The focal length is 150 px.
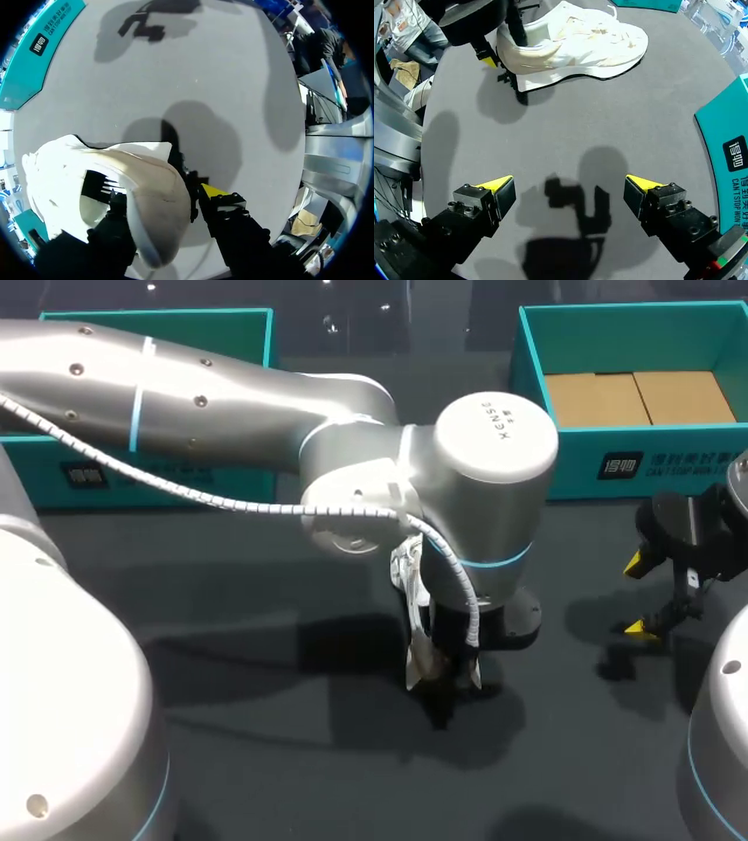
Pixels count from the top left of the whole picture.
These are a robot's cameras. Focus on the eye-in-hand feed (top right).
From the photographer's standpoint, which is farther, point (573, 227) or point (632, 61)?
point (632, 61)

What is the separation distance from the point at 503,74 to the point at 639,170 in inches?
12.30

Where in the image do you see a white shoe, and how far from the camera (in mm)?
[573, 43], 192 mm

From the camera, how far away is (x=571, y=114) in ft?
0.810

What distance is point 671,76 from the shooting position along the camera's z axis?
0.812 feet

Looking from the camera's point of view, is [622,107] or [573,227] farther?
[622,107]

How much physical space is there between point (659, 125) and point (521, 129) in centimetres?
23.5

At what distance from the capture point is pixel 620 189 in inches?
8.20

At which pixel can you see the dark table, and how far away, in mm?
(639, 131), 227 mm

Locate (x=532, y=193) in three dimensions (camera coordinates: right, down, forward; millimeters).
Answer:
(-44, 82, 220)

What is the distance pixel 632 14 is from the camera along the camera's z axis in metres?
0.316

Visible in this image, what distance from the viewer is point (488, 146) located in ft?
0.807

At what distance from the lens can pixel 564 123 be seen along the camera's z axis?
24.4 cm

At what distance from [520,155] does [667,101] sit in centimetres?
28.1

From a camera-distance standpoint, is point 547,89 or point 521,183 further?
point 547,89

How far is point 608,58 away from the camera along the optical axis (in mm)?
221

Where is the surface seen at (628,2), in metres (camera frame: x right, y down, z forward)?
(0.213, -0.439, 0.314)

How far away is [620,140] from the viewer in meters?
0.228

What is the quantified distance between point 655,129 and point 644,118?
2.8 centimetres
